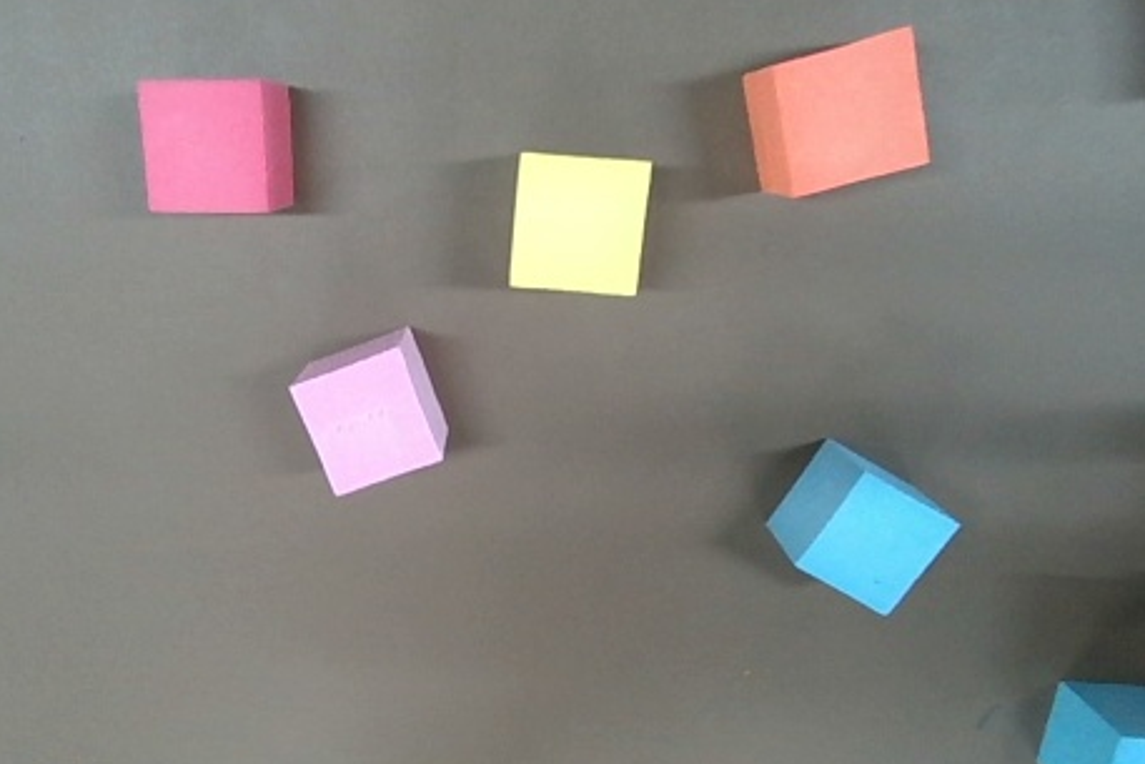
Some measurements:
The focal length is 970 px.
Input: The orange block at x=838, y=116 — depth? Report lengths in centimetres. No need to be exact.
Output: approx. 43 cm
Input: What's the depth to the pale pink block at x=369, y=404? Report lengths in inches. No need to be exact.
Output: approx. 19 in
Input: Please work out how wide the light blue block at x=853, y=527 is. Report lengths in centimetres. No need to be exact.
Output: approx. 8 cm
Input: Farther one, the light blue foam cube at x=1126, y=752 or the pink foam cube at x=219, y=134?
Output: the light blue foam cube
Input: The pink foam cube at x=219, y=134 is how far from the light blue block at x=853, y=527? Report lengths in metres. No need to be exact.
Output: approx. 0.37 m
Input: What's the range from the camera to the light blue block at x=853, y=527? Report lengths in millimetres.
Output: approx. 495 mm
